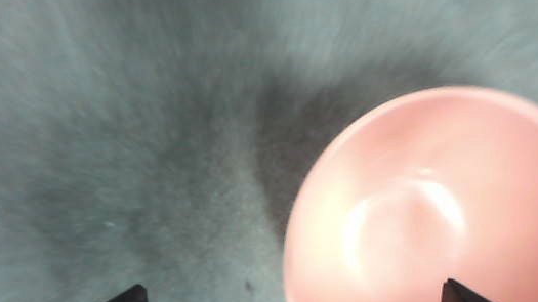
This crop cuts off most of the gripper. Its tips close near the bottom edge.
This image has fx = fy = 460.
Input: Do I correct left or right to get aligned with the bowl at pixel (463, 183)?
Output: right
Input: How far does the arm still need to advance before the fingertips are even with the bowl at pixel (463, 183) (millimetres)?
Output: around 77 mm
